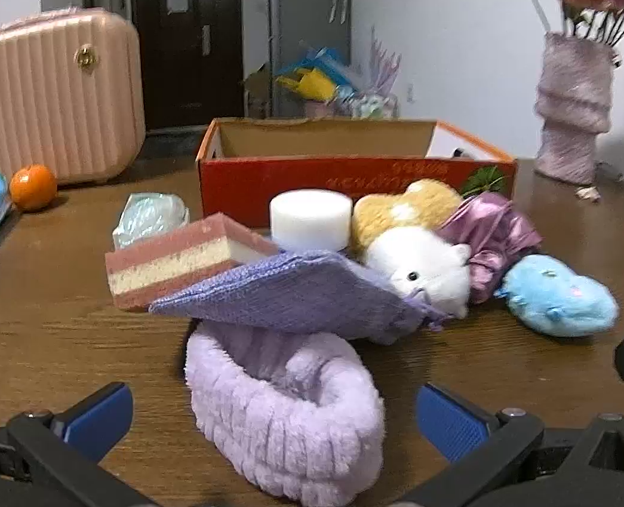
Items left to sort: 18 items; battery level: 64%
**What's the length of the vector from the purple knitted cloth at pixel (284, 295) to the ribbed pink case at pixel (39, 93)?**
about 53 cm

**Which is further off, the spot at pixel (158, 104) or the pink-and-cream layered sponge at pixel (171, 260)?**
the spot at pixel (158, 104)

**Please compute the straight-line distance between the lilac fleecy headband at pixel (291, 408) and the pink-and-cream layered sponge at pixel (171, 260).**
about 9 cm

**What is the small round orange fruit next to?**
The orange fruit is next to the pink case.

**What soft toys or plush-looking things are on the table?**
A white one, a tan one and a light blue one

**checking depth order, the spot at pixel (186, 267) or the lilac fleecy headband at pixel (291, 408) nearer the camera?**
the lilac fleecy headband at pixel (291, 408)

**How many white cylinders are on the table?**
One

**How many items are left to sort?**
There are 18 items left to sort.

